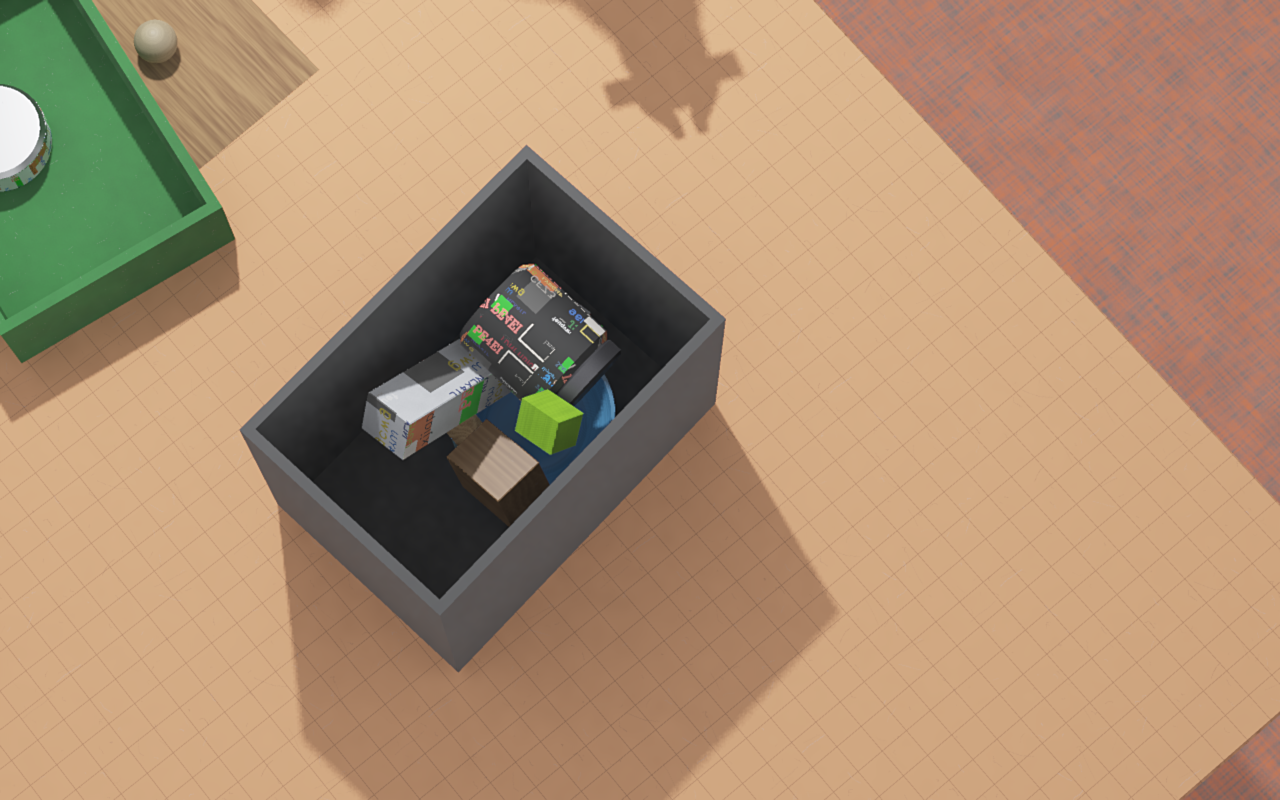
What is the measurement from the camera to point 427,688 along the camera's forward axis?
2.06m

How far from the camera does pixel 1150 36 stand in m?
3.17

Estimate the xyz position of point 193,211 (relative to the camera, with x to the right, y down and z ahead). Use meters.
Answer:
(-0.355, -0.150, 2.091)

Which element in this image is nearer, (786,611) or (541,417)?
(541,417)

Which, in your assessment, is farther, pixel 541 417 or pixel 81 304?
pixel 81 304

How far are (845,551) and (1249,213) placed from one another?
3.945ft

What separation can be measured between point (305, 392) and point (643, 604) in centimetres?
33.7

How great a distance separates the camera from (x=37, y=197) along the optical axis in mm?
2170

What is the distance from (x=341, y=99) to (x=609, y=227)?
0.37 metres

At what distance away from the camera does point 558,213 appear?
2003 mm

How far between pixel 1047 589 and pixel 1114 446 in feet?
0.43

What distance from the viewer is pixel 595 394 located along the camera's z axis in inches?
82.87

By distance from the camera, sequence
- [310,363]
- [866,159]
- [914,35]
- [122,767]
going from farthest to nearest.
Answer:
[914,35] → [866,159] → [122,767] → [310,363]

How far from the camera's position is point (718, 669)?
2.07 m

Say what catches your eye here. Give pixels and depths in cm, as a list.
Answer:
- block (549, 422): 192.5 cm
- ball (155, 41): 217.6 cm

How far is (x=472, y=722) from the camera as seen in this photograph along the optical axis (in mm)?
2053

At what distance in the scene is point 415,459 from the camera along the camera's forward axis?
6.921ft

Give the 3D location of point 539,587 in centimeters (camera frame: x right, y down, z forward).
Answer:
(-7.9, 14.8, 208.3)
